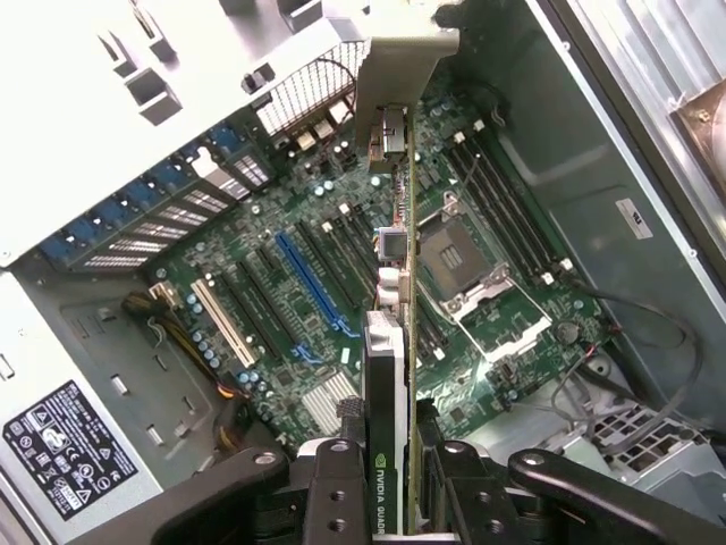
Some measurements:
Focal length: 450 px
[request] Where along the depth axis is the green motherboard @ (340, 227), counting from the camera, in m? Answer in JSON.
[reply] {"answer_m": 0.388}
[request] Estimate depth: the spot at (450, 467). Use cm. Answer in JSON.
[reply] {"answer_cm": 10.2}
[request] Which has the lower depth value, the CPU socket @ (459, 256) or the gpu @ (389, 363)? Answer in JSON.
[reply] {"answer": "gpu"}
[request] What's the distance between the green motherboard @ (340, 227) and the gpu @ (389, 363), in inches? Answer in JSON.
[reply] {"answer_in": 10.5}
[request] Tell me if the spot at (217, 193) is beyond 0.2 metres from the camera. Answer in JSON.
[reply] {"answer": true}
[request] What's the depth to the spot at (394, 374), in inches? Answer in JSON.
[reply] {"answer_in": 5.2}
